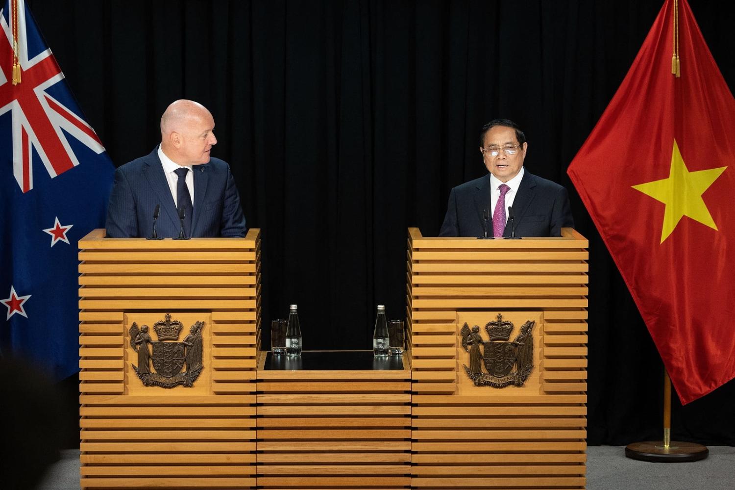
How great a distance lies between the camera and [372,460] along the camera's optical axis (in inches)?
296

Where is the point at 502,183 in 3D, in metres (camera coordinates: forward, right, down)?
(8.89, 0.67, -0.30)

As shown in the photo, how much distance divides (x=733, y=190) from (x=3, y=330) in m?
4.04

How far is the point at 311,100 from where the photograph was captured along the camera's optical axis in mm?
11047

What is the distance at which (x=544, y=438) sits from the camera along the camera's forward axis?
7457 mm

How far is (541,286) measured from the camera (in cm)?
735

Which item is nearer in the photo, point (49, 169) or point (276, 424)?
point (276, 424)

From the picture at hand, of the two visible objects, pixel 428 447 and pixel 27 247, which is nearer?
pixel 428 447

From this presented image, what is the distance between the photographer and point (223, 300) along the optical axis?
23.9 ft

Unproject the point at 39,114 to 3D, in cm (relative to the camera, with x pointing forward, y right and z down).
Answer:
(988, -179, -71)

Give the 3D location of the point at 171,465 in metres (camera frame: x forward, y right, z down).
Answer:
(7.37, -0.80, 0.90)

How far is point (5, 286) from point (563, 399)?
383 cm

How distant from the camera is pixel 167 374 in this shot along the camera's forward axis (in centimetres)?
725

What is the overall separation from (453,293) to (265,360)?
3.26ft

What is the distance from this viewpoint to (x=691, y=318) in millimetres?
9672

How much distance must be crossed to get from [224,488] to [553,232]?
209 cm

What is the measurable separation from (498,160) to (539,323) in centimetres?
159

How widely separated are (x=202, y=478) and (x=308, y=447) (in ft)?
1.51

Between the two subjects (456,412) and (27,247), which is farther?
(27,247)

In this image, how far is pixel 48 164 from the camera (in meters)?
9.97

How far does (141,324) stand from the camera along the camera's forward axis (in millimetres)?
7238
